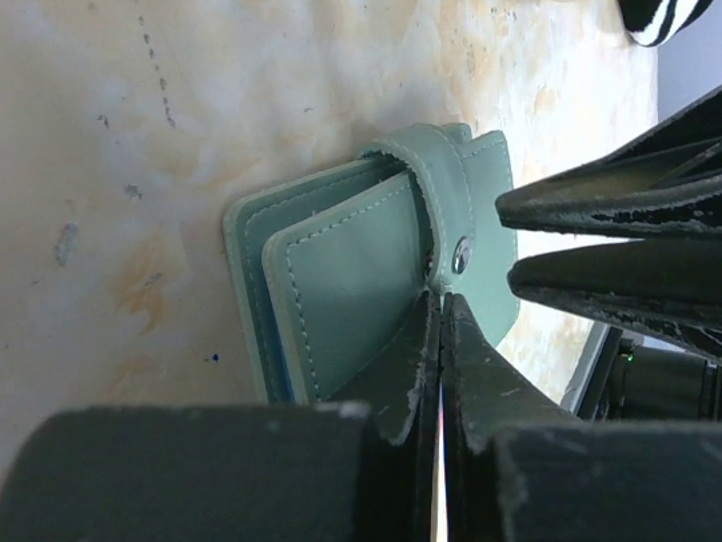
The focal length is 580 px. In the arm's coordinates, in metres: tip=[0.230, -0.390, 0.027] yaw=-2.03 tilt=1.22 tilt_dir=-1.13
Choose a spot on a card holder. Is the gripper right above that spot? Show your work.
Card holder: pixel (378, 231)
Where the gripper would land: (440, 305)
Gap right in the picture ≈ -0.025 m
Gap up in the picture ≈ 0.020 m
Picture right, in the arm's axes = (cos(yaw), sin(yaw)) = (cos(-2.03), sin(-2.03)) = (-0.443, -0.896)
Picture up, in the arm's axes = (-sin(yaw), cos(yaw)) = (0.896, -0.443)
Move = gap right × picture right + gap up × picture up = -0.025 × (-0.443, -0.896) + 0.020 × (0.896, -0.443) = (0.029, 0.014) m
Target = tip + move = (0.230, -0.390) + (0.029, 0.014) = (0.259, -0.376) m
Length of the move = √(0.029² + 0.014²) = 0.032 m
Lined up (within 0.02 m)? 0.032 ≥ 0.02, so no
